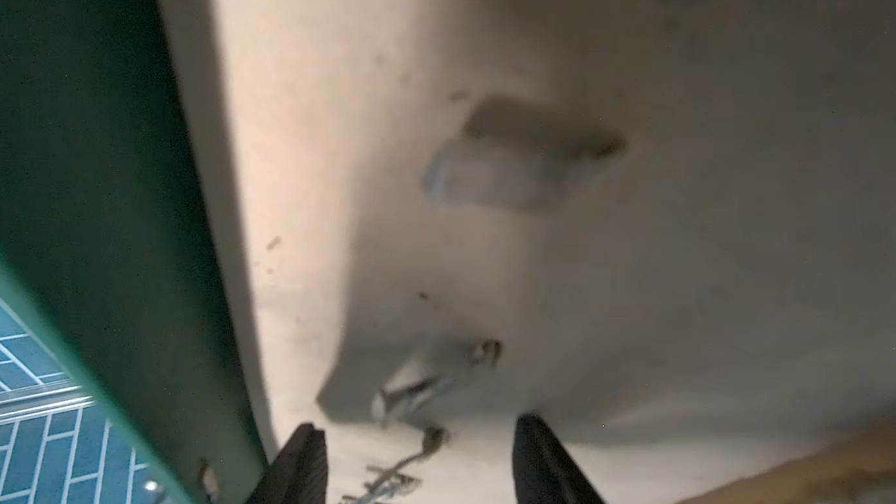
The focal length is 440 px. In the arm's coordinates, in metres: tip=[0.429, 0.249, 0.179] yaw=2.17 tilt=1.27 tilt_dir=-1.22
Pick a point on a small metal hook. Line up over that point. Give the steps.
Small metal hook: at (419, 383)
Spot straight below the gripper: (410, 438)
Error right in the image ≈ 0.005 m
Error up in the image ≈ 0.016 m
Image right, in the arm's axes = (cos(yaw), sin(yaw)) = (cos(2.17), sin(2.17)) = (-0.564, 0.826)
Image up, in the arm's axes = (-sin(yaw), cos(yaw)) = (-0.826, -0.564)
Move = error right × image right + error up × image up = 0.005 × (-0.564, 0.826) + 0.016 × (-0.826, -0.564) = (-0.016, -0.005) m
Goal = tip + move = (0.429, 0.249) + (-0.016, -0.005) = (0.413, 0.244) m
Distance to move = √((-0.016)² + (-0.005)²) = 0.017 m
Lined up before the move (within 0.02 m)? 0.017 < 0.02, so yes
